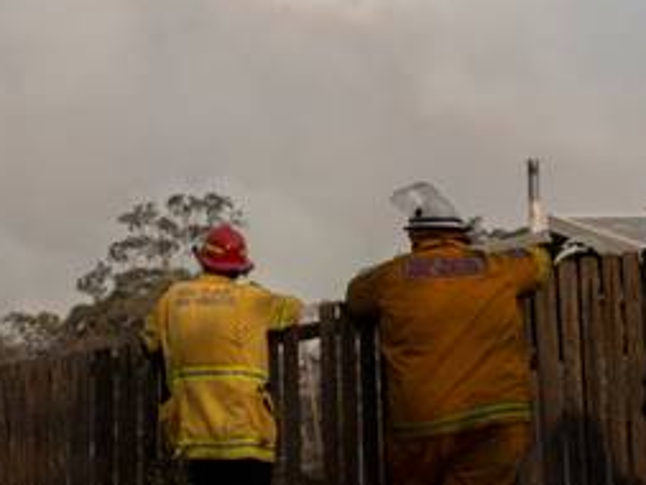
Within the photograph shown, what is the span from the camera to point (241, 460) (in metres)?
6.50

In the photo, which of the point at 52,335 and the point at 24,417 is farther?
the point at 52,335

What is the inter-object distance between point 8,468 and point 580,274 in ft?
9.15

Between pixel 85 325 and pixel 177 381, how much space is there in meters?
31.0

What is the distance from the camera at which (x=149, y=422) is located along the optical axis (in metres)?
7.01

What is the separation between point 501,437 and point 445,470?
0.99 feet

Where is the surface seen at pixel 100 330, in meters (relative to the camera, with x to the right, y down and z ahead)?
(-5.21, 2.06, 36.18)

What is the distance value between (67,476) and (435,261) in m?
1.97

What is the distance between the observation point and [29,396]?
7.08 meters

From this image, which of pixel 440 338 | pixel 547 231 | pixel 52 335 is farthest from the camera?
pixel 52 335

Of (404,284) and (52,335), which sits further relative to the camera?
(52,335)

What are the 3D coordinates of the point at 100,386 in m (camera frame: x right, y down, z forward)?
(-1.01, 0.66, 7.04)

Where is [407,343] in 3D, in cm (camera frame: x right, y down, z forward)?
(36, 43, 660)

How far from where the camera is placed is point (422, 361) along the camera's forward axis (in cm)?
655

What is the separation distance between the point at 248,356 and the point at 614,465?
1.90 m

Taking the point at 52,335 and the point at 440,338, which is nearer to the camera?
the point at 440,338

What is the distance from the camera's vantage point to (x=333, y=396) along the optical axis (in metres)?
7.07

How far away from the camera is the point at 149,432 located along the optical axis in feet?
23.0

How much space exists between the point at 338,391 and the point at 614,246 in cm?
1164

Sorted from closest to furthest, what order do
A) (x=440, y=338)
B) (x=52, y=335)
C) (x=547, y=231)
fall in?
1. (x=440, y=338)
2. (x=547, y=231)
3. (x=52, y=335)

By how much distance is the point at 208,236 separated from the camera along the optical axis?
680 centimetres

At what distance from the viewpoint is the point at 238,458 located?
6.47m

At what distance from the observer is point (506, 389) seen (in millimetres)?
6526
